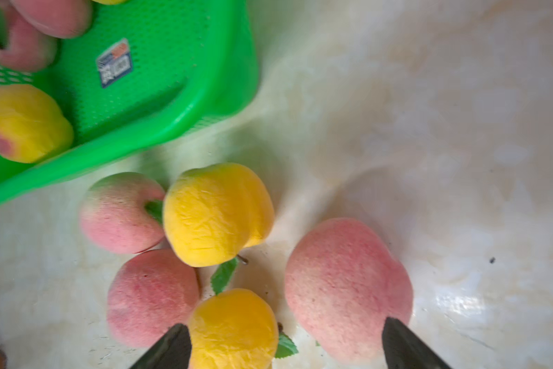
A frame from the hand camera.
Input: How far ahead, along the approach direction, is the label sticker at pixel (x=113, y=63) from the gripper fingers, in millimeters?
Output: 242 millimeters
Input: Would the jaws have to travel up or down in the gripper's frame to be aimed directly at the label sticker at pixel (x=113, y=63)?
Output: Up
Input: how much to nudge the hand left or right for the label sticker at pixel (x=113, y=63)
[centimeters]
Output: Left 20.0 centimeters
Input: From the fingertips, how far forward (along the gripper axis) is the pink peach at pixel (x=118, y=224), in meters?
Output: 0.107 meters
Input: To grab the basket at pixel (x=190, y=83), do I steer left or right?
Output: Left
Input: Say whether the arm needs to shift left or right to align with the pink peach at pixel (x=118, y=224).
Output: Left
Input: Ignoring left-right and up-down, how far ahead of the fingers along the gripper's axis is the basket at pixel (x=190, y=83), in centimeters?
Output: 7.1 centimeters
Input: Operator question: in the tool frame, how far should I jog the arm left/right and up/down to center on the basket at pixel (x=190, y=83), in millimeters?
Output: Left 51 millimeters; up 85 millimeters
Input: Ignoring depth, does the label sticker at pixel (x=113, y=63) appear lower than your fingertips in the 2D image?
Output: No
